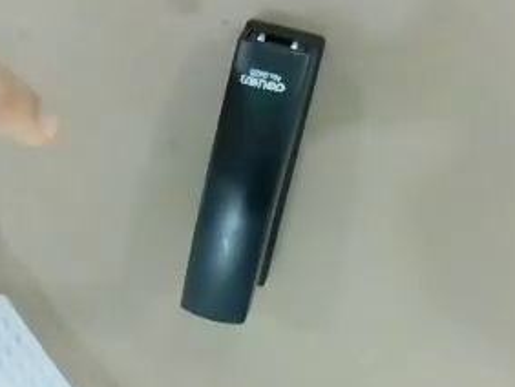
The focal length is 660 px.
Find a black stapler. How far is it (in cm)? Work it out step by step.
Position in the image: (278, 59)
Edge pixels: (209, 163), (288, 183)
Size in the image = √((288 - 209)² + (183 - 163)²) = 81 px
Physical size ≈ 3.1 cm
Distance = focal length · physical size / size in the image = 660 · 3.1 / 81 = 25.3 cm
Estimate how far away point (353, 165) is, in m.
0.28
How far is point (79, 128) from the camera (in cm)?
29.0
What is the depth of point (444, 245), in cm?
29.0
